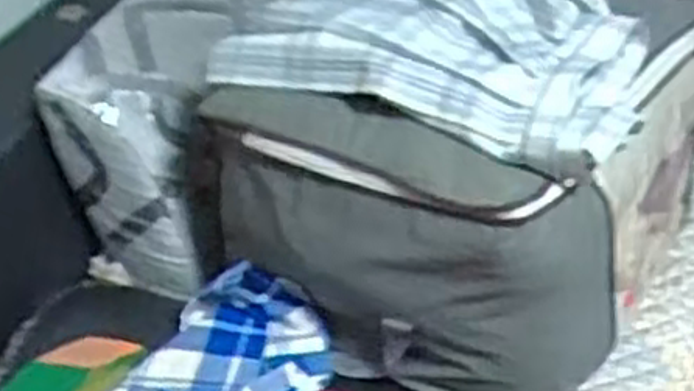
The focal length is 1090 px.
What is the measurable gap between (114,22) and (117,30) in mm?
12

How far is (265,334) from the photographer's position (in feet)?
3.623

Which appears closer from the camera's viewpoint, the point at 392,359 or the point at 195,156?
the point at 392,359

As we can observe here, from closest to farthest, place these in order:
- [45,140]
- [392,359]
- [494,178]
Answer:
1. [494,178]
2. [392,359]
3. [45,140]

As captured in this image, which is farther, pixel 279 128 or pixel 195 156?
pixel 195 156

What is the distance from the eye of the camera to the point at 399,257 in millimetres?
1006

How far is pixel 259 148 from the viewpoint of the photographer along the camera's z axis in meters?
1.044

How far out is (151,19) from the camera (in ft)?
4.010

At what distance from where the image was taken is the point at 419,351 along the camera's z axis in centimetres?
105.2

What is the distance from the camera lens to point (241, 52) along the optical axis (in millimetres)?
1066

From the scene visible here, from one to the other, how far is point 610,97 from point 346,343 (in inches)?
14.54

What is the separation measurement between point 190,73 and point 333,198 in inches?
10.36

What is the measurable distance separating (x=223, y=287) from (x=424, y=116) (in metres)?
0.281

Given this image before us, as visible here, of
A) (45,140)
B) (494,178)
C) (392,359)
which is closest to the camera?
(494,178)

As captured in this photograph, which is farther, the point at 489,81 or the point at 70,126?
the point at 70,126

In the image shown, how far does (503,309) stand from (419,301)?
8.0cm

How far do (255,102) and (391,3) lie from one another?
165 mm

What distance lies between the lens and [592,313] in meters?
0.991

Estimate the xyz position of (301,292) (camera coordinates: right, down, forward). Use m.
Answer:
(-0.046, 0.097, 1.099)

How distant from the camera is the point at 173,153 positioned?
117.5 cm

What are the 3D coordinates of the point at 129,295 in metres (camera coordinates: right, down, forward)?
(-0.235, 0.109, 1.213)

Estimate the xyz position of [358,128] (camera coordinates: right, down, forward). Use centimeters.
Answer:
(1.1, -6.2, 101.1)

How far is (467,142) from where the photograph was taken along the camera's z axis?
981 mm
